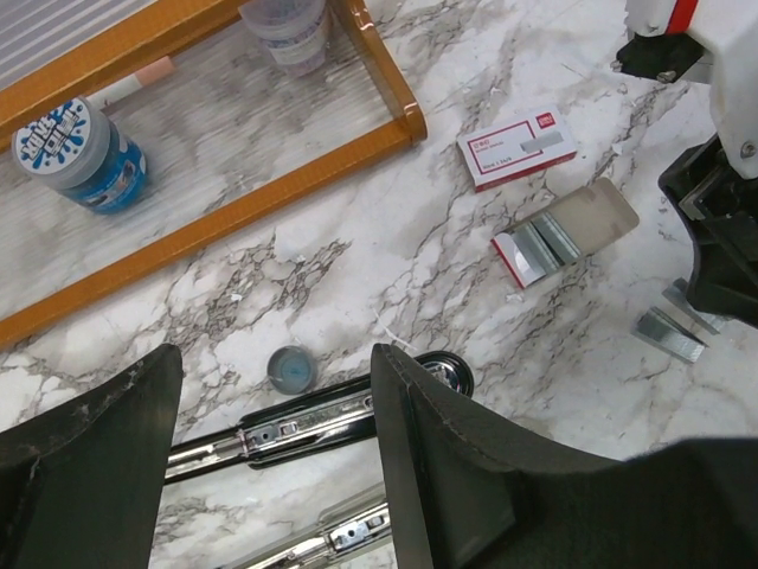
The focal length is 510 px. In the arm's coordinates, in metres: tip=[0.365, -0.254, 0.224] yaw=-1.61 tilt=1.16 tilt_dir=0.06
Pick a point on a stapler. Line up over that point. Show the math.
Stapler: pixel (318, 419)
Spot straight below the gripper: (355, 397)
Error right in the picture ≈ -0.025 m
Error up in the picture ≈ -0.013 m
Picture right, in the arm's axes = (cos(yaw), sin(yaw)) = (cos(-1.61), sin(-1.61)) = (-0.039, -0.999)
Picture up, in the arm's axes = (-sin(yaw), cos(yaw)) = (0.999, -0.039)
Move = error right · picture right + error up · picture up = -0.025 · (-0.039, -0.999) + (-0.013) · (0.999, -0.039) = (-0.012, 0.025) m
New position = tip + move = (0.365, -0.254) + (-0.012, 0.025) = (0.353, -0.229) m
Distance to move = √((-0.012)² + 0.025²) = 0.028 m
Lined up already (within 0.02 m)? 0.028 ≥ 0.02, so no
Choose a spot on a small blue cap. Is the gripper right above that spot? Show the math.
Small blue cap: pixel (290, 369)
Spot straight below the gripper: (355, 397)
Error right in the picture ≈ -0.044 m
Error up in the picture ≈ 0.020 m
Picture right, in the arm's axes = (cos(yaw), sin(yaw)) = (cos(-1.61), sin(-1.61)) = (-0.039, -0.999)
Picture up, in the arm's axes = (-sin(yaw), cos(yaw)) = (0.999, -0.039)
Move = error right · picture right + error up · picture up = -0.044 · (-0.039, -0.999) + 0.020 · (0.999, -0.039) = (0.022, 0.043) m
New position = tip + move = (0.365, -0.254) + (0.022, 0.043) = (0.387, -0.211) m
Distance to move = √(0.022² + 0.043²) = 0.048 m
Lined up (within 0.02 m)? 0.048 ≥ 0.02, so no
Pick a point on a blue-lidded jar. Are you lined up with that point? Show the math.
Blue-lidded jar: pixel (79, 154)
Spot straight below the gripper: (355, 397)
Error right in the picture ≈ -0.165 m
Error up in the picture ≈ 0.152 m
Picture right, in the arm's axes = (cos(yaw), sin(yaw)) = (cos(-1.61), sin(-1.61)) = (-0.039, -0.999)
Picture up, in the arm's axes = (-sin(yaw), cos(yaw)) = (0.999, -0.039)
Move = error right · picture right + error up · picture up = -0.165 · (-0.039, -0.999) + 0.152 · (0.999, -0.039) = (0.158, 0.159) m
New position = tip + move = (0.365, -0.254) + (0.158, 0.159) = (0.523, -0.095) m
Distance to move = √(0.158² + 0.159²) = 0.224 m
Lined up (within 0.02 m)? 0.224 ≥ 0.02, so no
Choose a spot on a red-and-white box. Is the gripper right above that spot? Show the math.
Red-and-white box: pixel (516, 148)
Spot straight below the gripper: (355, 397)
Error right in the picture ≈ 0.113 m
Error up in the picture ≈ 0.162 m
Picture right, in the arm's axes = (cos(yaw), sin(yaw)) = (cos(-1.61), sin(-1.61)) = (-0.039, -0.999)
Picture up, in the arm's axes = (-sin(yaw), cos(yaw)) = (0.999, -0.039)
Move = error right · picture right + error up · picture up = 0.113 · (-0.039, -0.999) + 0.162 · (0.999, -0.039) = (0.157, -0.119) m
New position = tip + move = (0.365, -0.254) + (0.157, -0.119) = (0.522, -0.373) m
Distance to move = √(0.157² + (-0.119)²) = 0.197 m
Lined up (within 0.02 m)? 0.197 ≥ 0.02, so no
